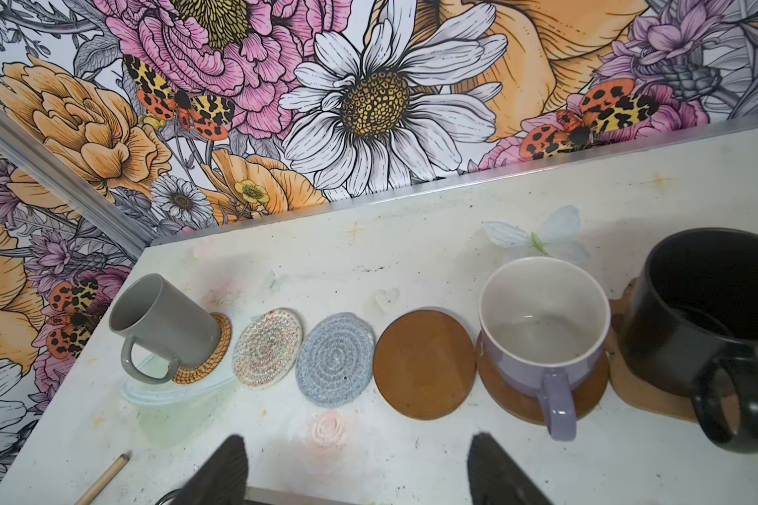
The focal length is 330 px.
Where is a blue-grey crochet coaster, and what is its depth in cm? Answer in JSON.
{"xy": [335, 361], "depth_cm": 39.8}
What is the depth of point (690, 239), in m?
0.235
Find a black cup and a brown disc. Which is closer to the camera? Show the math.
Black cup: pixel (729, 297), depth ~ 24.9 cm
Brown disc: pixel (424, 359), depth ~ 35.3 cm
Depths: 24.9 < 35.3
Closer to the camera: black cup
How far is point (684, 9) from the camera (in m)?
0.338
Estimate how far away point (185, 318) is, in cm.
44.2
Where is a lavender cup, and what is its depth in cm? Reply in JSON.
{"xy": [543, 303], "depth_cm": 30.9}
